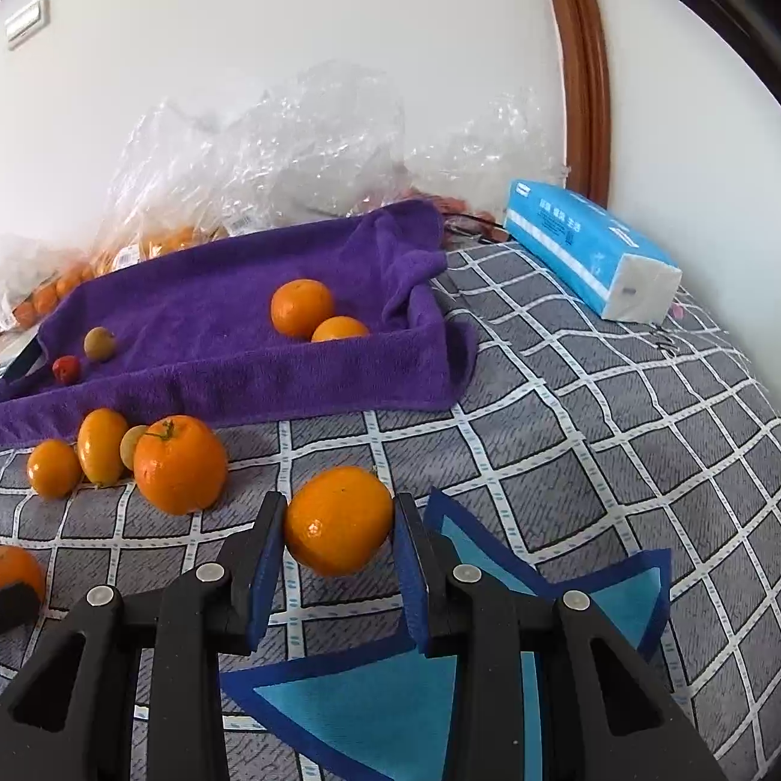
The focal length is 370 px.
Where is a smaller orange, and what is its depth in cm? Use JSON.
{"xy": [339, 326], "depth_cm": 18.4}
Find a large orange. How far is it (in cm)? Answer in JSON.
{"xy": [303, 302], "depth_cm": 21.2}
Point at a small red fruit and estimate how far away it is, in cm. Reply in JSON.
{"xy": [66, 370], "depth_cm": 22.4}
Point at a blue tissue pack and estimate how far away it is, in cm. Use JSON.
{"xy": [626, 277], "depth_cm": 17.7}
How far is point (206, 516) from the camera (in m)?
0.149
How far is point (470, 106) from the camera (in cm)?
35.5
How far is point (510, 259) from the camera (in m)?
0.261
